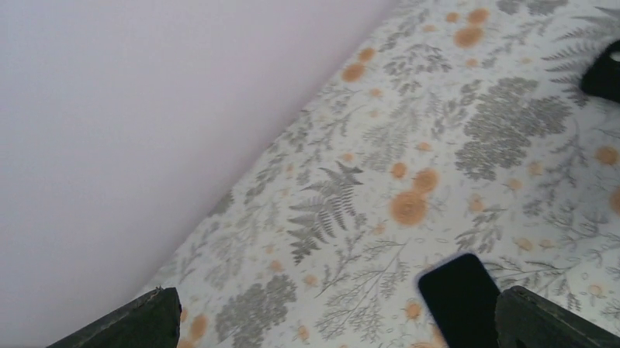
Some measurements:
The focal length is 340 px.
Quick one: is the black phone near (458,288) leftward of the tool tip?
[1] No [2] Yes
1
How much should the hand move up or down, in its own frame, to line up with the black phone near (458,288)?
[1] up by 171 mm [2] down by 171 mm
2
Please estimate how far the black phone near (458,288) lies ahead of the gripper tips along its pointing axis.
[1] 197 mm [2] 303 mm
1
